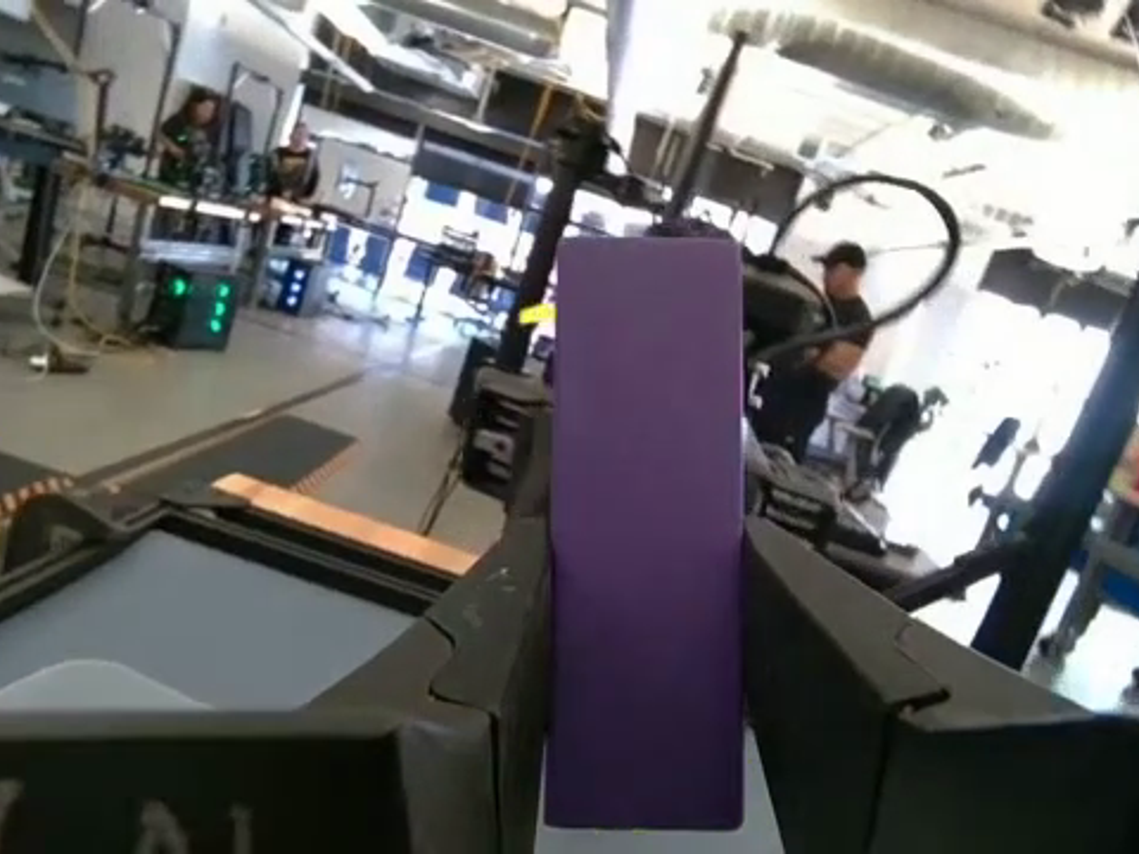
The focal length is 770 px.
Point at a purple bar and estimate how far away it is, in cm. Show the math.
Pixel: (644, 743)
Opposite edges: (553, 532), (741, 535)
Apparent size = √((741 − 553)² + (535 − 532)²) = 188 px
True size ≈ 2.5 cm
Depth = focal length × true size ÷ apparent size = 770 × 2.5 ÷ 188 = 10.2 cm
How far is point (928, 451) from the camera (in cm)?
410.9
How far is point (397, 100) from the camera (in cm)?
519.0
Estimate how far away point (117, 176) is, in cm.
407.4
